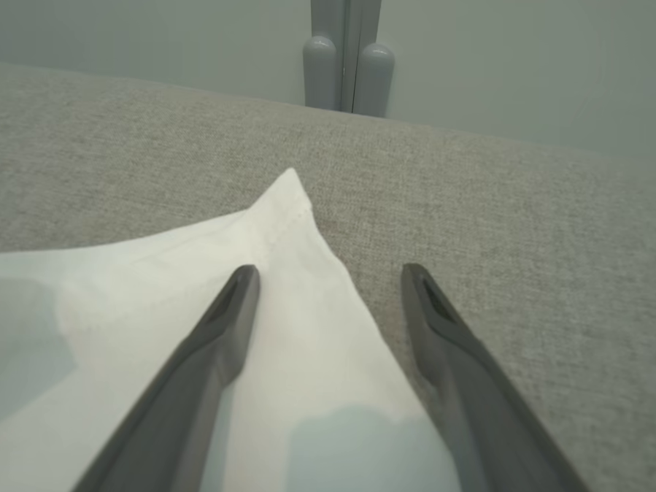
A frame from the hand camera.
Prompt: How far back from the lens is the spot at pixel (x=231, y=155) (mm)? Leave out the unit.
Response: 135

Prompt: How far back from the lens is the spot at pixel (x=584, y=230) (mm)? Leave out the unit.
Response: 119

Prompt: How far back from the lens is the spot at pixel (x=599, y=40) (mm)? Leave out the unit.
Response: 321

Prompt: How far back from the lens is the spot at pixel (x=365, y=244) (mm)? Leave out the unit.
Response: 113

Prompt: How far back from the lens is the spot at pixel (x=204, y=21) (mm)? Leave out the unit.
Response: 387

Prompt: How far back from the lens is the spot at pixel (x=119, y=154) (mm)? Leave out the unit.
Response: 133

